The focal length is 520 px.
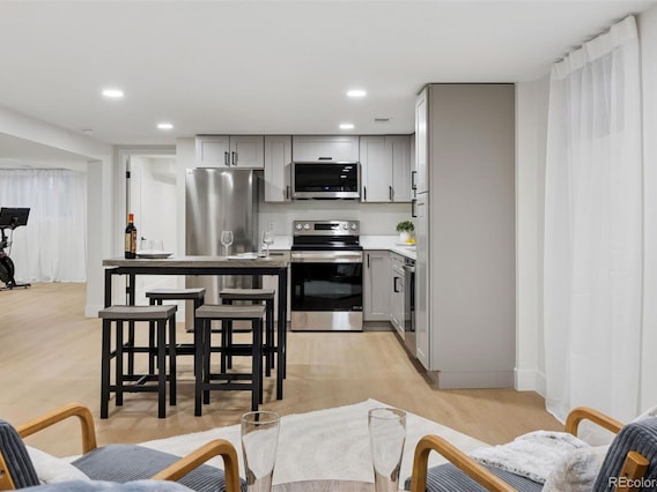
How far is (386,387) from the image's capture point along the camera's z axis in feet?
13.1

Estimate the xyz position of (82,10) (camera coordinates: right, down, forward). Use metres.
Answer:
(-1.23, -1.18, 2.58)

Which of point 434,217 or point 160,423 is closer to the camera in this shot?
point 160,423

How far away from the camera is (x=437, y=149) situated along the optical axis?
13.0 feet

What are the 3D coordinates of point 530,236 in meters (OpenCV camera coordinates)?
(1.52, -0.07, 3.97)

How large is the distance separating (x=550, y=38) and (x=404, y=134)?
3.20 meters

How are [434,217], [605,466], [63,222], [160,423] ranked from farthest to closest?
[63,222]
[434,217]
[160,423]
[605,466]

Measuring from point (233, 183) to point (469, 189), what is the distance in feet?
9.54

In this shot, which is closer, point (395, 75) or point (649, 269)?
point (649, 269)

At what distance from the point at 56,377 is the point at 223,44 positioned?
297 centimetres

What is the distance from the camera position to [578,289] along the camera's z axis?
3122mm

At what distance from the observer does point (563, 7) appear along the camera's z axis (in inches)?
103

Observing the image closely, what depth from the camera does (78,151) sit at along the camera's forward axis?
19.9ft

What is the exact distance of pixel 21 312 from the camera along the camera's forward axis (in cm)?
721

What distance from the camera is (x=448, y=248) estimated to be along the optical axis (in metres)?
3.98

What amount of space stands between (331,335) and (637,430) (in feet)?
15.9

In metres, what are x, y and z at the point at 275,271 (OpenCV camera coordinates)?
(-0.37, 0.18, 3.62)

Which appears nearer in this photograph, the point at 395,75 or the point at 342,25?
the point at 342,25

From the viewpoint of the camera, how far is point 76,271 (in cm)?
1080

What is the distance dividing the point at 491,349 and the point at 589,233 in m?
1.33

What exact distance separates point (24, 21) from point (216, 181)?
3.24 meters

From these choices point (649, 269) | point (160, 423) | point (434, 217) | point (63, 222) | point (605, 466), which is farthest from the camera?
point (63, 222)

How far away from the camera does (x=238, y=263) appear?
3.52m
